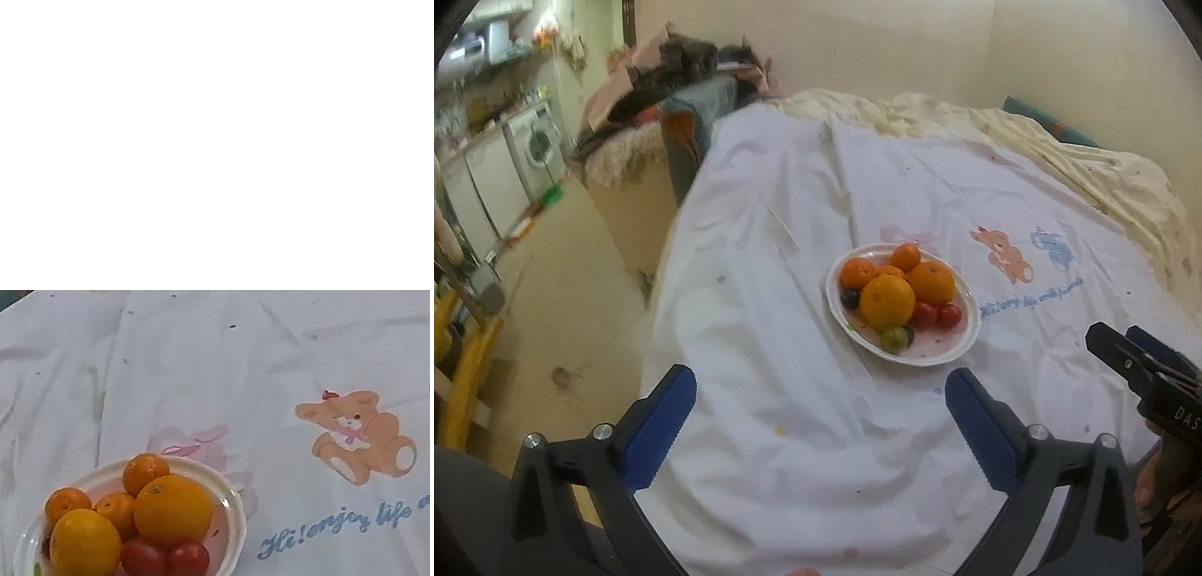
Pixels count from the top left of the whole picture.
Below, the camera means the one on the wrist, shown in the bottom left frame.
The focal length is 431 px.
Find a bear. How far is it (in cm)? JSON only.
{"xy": [356, 434], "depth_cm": 39.0}
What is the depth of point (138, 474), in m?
0.376
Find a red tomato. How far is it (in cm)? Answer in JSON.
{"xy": [187, 560], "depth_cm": 31.6}
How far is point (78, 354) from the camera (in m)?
0.664
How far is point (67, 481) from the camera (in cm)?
43.5
